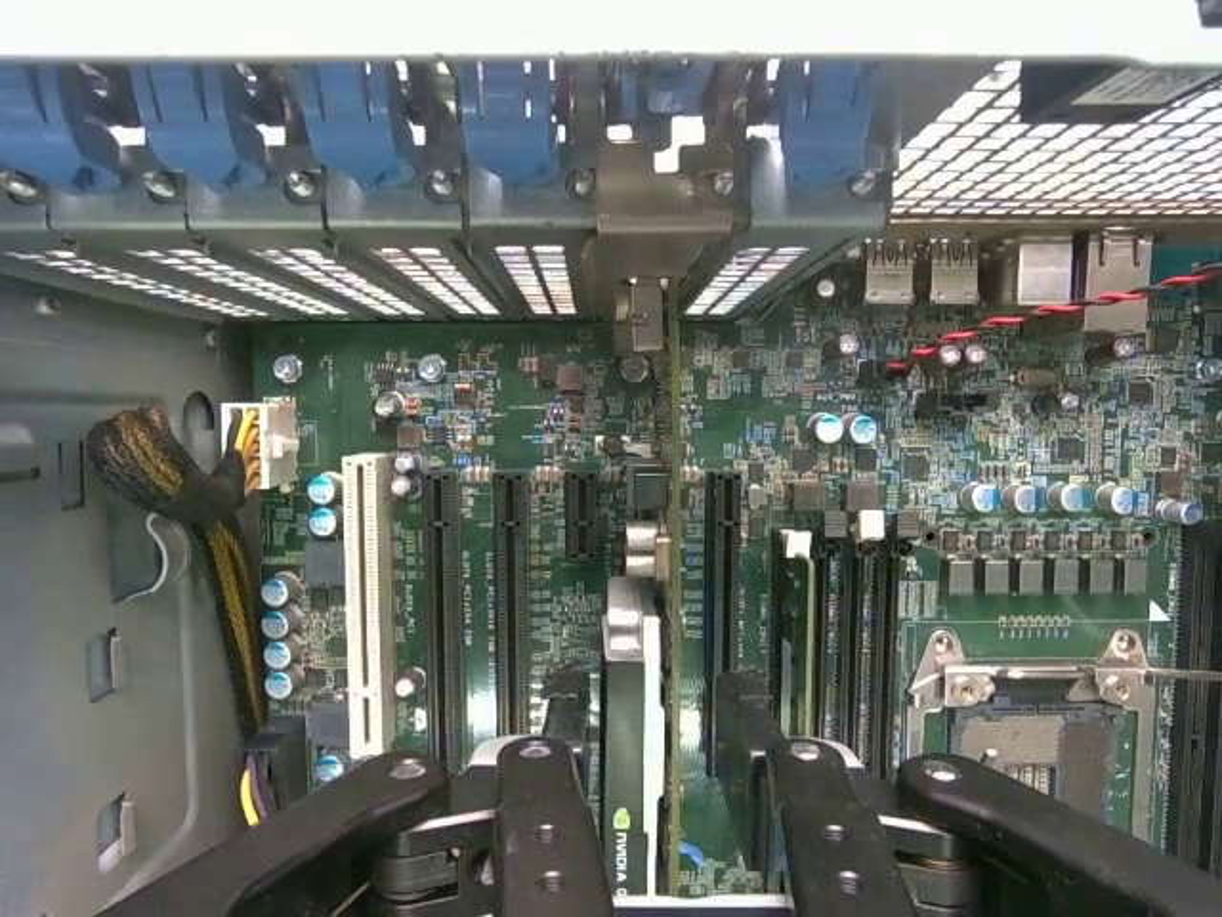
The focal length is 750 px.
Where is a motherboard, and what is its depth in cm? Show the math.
Position in the image: (927, 539)
Edge pixels: (263, 625), (1183, 533)
Size in pixels = sqrt((1183 - 263)^2 + (625 - 533)^2) = 925 px
True size: about 27.4 cm
Distance from the camera = focal length * true size / size in pixels = 750 * 27.4 / 925 = 22.2 cm
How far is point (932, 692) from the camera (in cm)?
22.4
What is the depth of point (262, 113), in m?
0.103
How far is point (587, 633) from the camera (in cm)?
22.3
